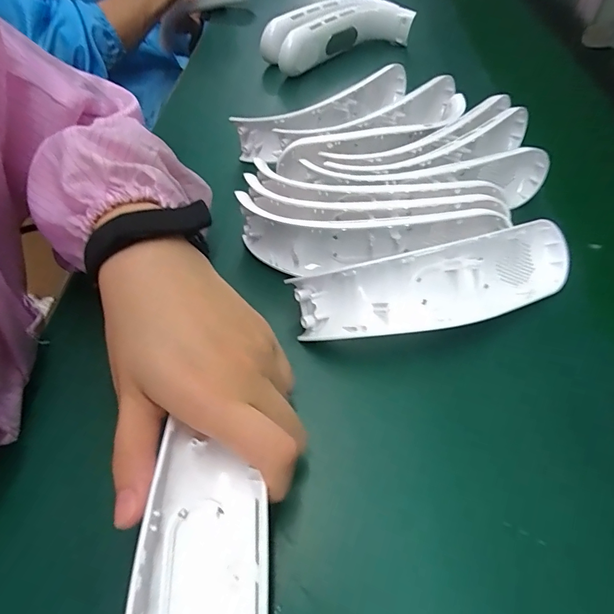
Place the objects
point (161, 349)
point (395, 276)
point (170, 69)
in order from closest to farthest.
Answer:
1. point (161, 349)
2. point (395, 276)
3. point (170, 69)

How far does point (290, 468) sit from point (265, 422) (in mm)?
23

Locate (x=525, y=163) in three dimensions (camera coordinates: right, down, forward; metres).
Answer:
(0.180, -0.117, 0.345)

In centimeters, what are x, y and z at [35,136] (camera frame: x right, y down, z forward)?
(-17.3, -10.8, 26.7)

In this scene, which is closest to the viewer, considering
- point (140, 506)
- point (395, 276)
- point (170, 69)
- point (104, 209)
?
point (140, 506)

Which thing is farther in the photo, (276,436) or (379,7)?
(379,7)

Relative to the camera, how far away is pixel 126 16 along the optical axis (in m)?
0.63

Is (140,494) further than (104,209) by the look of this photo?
No

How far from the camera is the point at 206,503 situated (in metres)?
0.19

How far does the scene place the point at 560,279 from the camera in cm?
30.1

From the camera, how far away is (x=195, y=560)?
7.09 inches

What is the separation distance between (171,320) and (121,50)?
0.61m

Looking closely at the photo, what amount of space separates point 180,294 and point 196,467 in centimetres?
8.3

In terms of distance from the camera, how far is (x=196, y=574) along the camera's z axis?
0.583 feet

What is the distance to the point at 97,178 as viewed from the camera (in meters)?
0.24

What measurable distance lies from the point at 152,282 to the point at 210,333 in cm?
4.0

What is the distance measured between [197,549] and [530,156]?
0.36 meters

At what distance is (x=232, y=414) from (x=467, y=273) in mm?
184

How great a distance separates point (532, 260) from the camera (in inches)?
12.55

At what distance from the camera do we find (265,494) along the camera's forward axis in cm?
18.4

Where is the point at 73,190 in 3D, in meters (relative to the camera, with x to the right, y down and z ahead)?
(-0.129, -0.064, 0.232)

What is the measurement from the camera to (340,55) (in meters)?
0.56

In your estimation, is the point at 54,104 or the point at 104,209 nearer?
the point at 104,209
